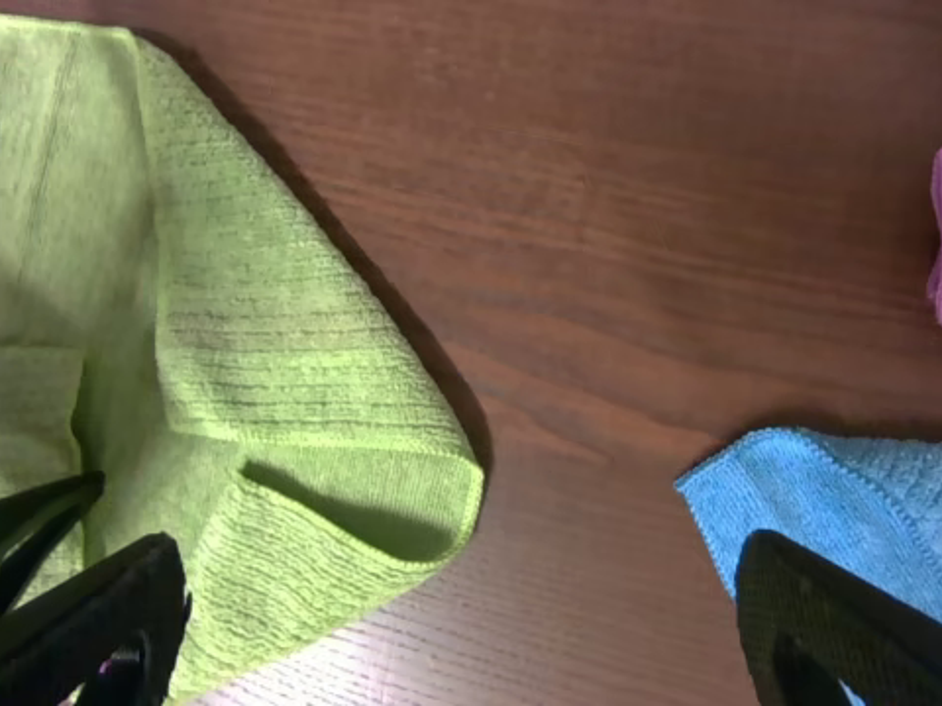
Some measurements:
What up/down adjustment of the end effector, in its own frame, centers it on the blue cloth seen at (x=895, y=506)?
The up/down offset of the blue cloth seen at (x=895, y=506) from the tool axis, in gripper coordinates, is 5.9 cm down.
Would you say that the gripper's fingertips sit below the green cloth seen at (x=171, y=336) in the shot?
Yes.
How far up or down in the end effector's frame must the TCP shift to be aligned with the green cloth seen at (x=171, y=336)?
The up/down move of the end effector in its own frame that lines it up with the green cloth seen at (x=171, y=336) is 3.8 cm down.
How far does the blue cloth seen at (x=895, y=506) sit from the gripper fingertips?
The blue cloth seen at (x=895, y=506) is 17.9 cm away.
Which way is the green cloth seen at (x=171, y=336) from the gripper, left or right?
Looks like left.
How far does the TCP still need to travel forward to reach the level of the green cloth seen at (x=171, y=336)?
18.2 cm forward.
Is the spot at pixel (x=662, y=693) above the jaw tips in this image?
No.
